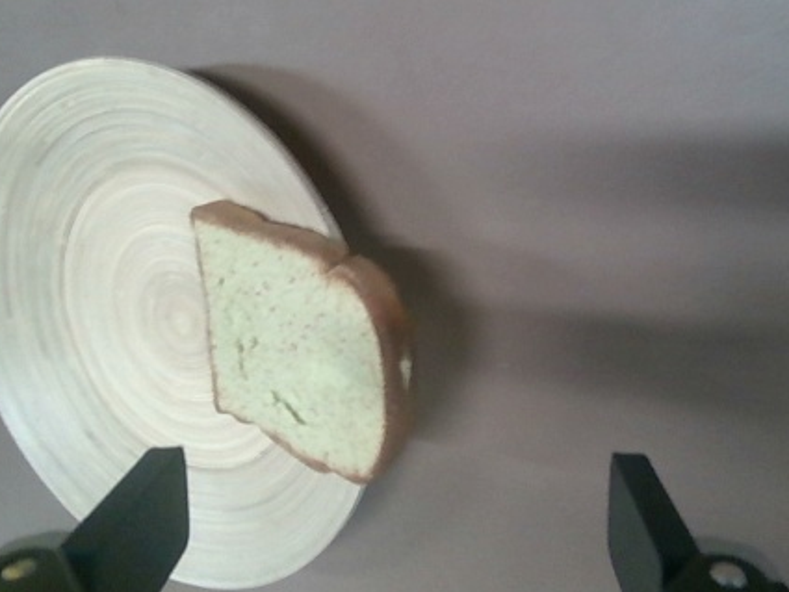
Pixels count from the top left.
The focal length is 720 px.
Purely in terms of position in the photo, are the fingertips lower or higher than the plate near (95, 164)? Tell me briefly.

The fingertips are lower in the photo.

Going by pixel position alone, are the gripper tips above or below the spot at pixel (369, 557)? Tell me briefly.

The gripper tips appear above the spot at pixel (369, 557) in the frame.

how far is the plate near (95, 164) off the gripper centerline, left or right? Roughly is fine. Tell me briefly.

Approximately 7 in to the left.

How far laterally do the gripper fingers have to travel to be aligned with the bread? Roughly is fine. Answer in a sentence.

It's 2 in to the left.

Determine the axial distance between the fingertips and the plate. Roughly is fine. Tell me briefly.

Close to 10 in.

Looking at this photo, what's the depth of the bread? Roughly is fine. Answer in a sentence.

I'd say 13 in.

